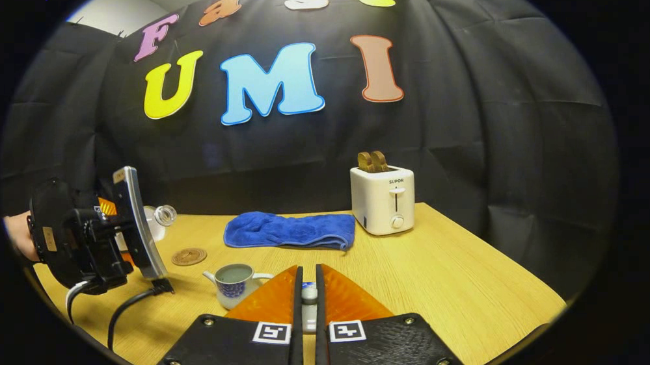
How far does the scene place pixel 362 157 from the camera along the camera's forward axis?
547 millimetres

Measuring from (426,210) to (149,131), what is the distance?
1094 millimetres

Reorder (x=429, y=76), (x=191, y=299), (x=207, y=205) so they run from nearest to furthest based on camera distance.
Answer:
(x=191, y=299) < (x=429, y=76) < (x=207, y=205)

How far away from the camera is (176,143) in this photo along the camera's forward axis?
62.7cm

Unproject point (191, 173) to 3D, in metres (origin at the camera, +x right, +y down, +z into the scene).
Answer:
(-0.492, -0.035, 0.652)

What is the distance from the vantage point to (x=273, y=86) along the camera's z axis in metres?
0.599

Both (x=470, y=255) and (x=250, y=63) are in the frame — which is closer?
(x=470, y=255)

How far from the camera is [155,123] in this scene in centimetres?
60.1

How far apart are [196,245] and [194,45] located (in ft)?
2.945

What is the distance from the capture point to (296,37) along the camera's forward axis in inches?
22.68

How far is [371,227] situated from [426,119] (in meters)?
0.467

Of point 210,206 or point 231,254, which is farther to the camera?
point 210,206

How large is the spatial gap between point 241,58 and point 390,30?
1.939 feet

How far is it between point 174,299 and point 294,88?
0.704m

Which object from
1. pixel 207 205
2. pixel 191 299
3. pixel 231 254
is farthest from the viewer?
pixel 207 205

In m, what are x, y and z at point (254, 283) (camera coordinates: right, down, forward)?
(-0.090, 0.154, 0.234)

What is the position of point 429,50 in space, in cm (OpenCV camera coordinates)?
(41.1, -55.4, 55.3)

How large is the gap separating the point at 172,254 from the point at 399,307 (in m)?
0.506

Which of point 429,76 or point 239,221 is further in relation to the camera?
point 429,76

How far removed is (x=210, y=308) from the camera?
219mm

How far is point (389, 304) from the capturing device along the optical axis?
227 millimetres

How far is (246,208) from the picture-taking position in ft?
2.250

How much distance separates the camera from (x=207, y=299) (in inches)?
9.50
